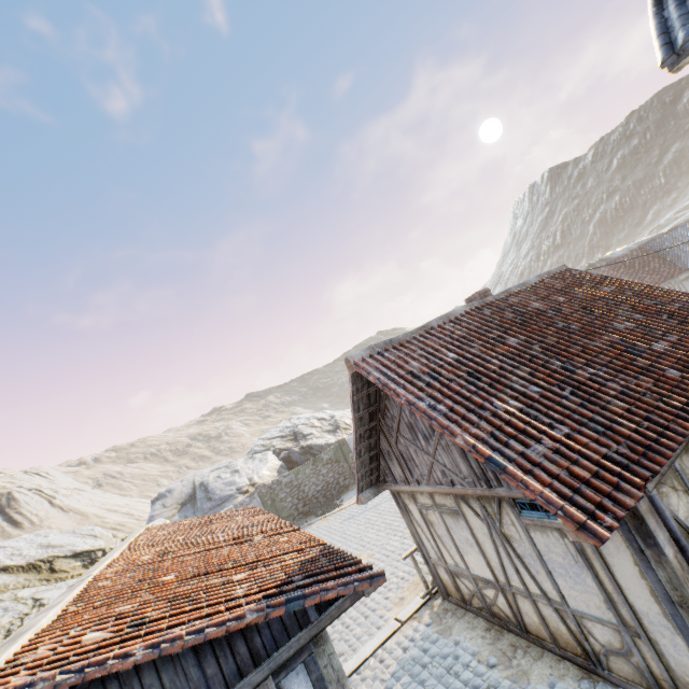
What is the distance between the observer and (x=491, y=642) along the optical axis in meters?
6.64

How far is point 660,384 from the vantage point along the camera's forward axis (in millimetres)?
5285

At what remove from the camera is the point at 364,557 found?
1274 cm

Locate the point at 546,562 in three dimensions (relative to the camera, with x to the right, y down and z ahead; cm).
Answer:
(312, 336, 532)

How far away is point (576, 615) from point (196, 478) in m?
27.3

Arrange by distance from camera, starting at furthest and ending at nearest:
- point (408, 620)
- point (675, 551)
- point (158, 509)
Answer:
point (158, 509) → point (408, 620) → point (675, 551)

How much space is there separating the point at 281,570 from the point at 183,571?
208 centimetres

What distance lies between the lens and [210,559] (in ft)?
22.0

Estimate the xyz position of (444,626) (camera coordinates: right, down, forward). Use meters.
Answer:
(2.20, 6.23, 7.62)

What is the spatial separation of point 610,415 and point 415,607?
6.98 metres

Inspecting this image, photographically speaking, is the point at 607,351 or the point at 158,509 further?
the point at 158,509

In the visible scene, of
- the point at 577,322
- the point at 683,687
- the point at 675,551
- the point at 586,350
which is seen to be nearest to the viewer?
the point at 675,551

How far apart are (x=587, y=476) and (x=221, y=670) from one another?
4.62 meters

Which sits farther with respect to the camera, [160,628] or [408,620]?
[408,620]

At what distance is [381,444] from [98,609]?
5508 millimetres

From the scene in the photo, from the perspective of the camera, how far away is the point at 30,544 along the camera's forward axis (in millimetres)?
16797

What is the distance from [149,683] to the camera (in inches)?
138

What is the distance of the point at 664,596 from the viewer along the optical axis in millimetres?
3949

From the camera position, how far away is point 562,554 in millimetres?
5008

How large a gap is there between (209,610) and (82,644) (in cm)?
130

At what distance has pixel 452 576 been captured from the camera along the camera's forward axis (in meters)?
7.75

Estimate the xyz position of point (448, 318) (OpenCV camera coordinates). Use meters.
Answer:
(2.31, -0.59, 7.66)

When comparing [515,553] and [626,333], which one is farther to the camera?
[626,333]
